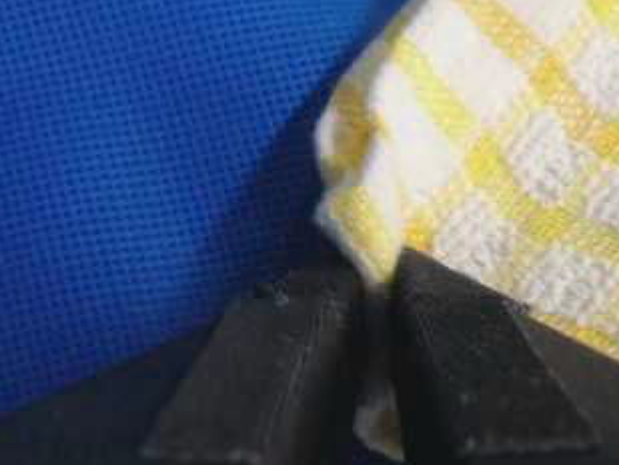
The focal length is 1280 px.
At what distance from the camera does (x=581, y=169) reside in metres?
0.16

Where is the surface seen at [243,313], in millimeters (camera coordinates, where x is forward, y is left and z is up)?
(131, 7, -8)

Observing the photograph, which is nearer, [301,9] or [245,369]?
[245,369]

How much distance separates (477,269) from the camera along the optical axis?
0.16 meters

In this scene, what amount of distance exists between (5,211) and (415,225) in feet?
0.17

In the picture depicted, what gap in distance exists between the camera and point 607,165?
0.16m

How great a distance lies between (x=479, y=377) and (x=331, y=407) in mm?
31

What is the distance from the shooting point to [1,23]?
172 millimetres

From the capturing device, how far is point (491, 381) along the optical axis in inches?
4.00

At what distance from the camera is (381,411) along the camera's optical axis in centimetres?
14.8

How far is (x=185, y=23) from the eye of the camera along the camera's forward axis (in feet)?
0.56

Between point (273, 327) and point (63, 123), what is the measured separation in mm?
55

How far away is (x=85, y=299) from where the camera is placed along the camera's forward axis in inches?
6.31

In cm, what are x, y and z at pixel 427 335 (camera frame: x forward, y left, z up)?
(12.0, -1.1, -1.0)

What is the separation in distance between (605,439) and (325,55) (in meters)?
0.09

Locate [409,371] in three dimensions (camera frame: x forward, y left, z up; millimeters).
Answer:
(129, -10, -14)

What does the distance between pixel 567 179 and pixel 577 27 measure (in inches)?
0.82

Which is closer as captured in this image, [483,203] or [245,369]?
[245,369]

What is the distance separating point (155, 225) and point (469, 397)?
2.87 inches

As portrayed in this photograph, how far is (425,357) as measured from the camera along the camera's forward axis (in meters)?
0.12
